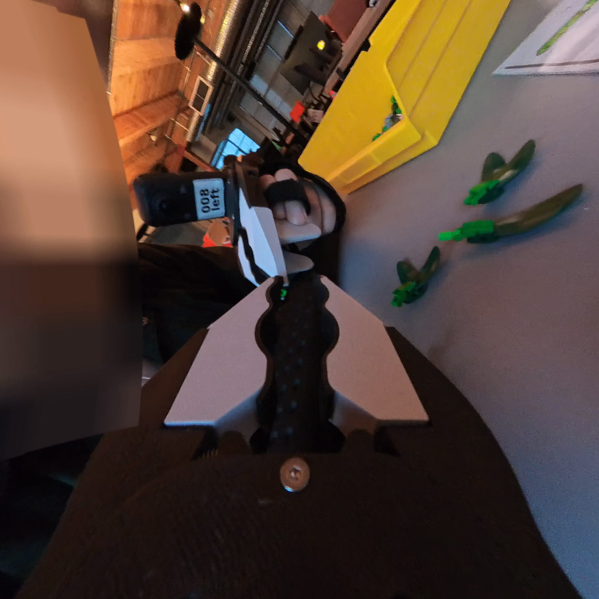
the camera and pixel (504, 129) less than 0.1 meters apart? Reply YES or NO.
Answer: NO
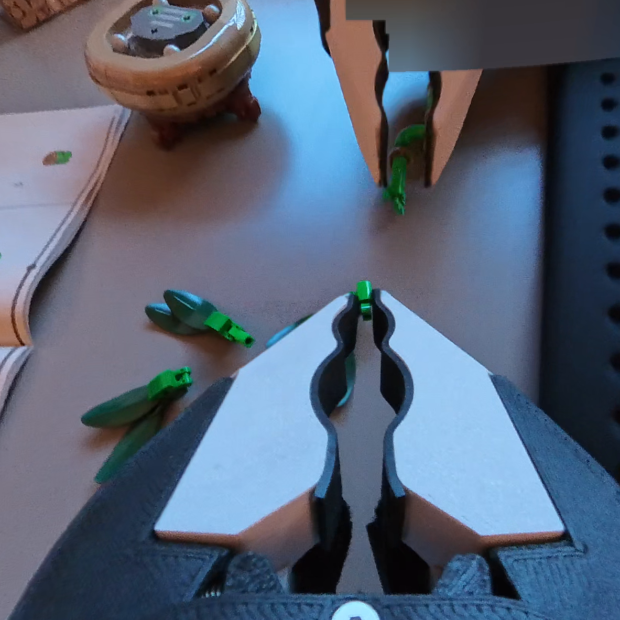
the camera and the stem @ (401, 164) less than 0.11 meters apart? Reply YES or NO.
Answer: NO
